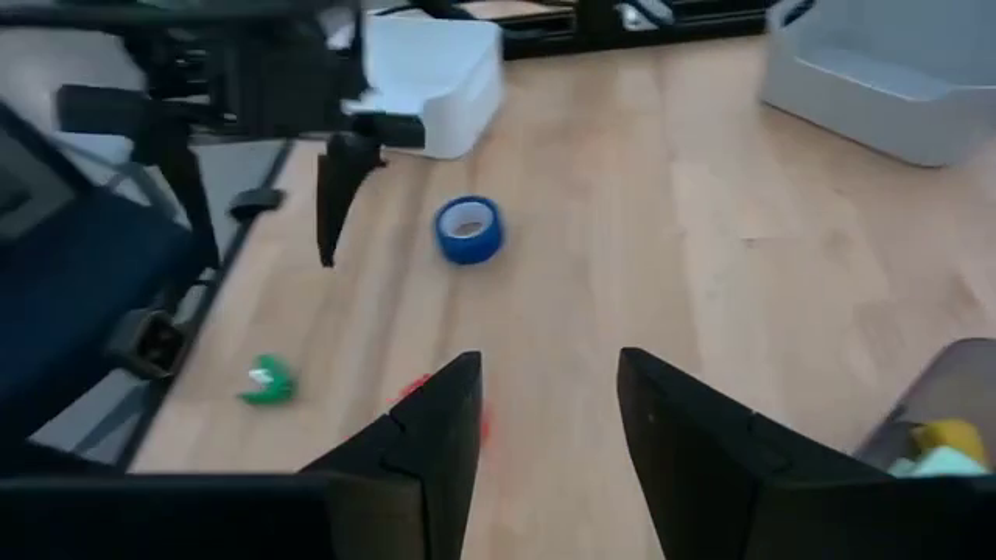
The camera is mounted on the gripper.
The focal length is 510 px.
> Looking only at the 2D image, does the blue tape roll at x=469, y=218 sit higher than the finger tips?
yes
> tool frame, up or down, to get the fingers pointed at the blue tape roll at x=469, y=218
down
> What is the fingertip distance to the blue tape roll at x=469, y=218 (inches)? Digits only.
14.0
